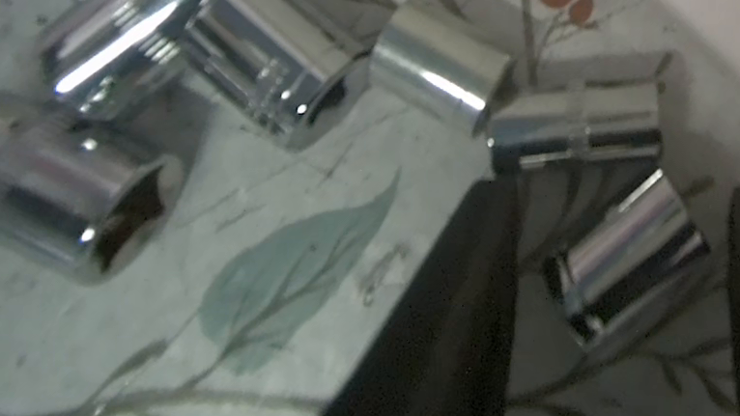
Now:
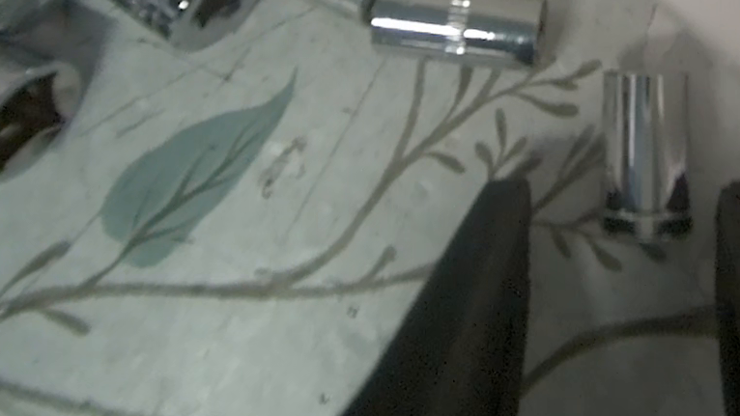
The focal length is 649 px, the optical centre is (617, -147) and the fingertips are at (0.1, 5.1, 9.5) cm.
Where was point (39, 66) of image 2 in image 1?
[148, 161]
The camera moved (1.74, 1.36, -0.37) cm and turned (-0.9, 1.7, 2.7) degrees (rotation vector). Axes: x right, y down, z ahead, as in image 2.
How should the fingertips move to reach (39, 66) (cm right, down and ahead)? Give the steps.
In image 1: (148, 161)
Lens distortion: small
Without the rotation = (148, 161) rotated by (0.9, -1.7, -2.7) degrees = (137, 178)
Parallax in y = 178 - 66 = 112 px
Pixels from centre = 178 - (-147) = 325 px
Depth = (focal length * move down - pixels from centre * move ahead) / parallax = (649 * 1.36 - 325 * (-0.37)) / 112 = (882.64 - (-120.25)) / 112 = 1002.89 / 112 = 9.0 cm
Right of the camera ≈ -8.1 cm
Down from the camera ≈ 2.7 cm
Offset = (right, down, depth) - fingertips = (-8.1, 2.7, 9.0) - (0.1, 5.1, 9.5) = (-8.2, -2.4, -0.5) cm
Would closing now pinch that exact spot? no
